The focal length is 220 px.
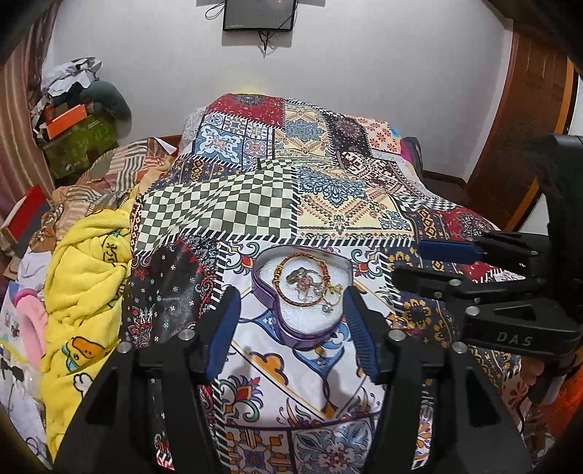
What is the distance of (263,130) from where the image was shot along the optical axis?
590mm

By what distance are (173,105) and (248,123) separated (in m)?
1.006

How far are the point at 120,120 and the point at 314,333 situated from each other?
1.765m

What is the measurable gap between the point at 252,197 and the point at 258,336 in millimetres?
172

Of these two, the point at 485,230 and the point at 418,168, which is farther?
the point at 418,168

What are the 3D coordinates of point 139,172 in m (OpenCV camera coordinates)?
(-0.590, -0.241, 0.690)

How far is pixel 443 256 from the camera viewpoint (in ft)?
0.497

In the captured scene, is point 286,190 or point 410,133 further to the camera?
point 410,133

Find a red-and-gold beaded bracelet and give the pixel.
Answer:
[302, 279]

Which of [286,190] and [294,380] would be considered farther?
[286,190]

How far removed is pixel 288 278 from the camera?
209mm

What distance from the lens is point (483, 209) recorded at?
1.463 m

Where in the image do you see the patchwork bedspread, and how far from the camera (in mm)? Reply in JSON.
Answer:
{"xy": [328, 197], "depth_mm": 312}

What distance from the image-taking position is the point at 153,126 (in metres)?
1.201

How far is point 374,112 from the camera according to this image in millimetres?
1331

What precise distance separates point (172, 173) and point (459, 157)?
2278mm

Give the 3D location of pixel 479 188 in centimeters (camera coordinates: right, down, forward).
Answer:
(173.7, -42.9, 150.2)

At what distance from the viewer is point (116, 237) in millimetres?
314

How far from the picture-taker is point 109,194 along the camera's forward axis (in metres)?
0.571
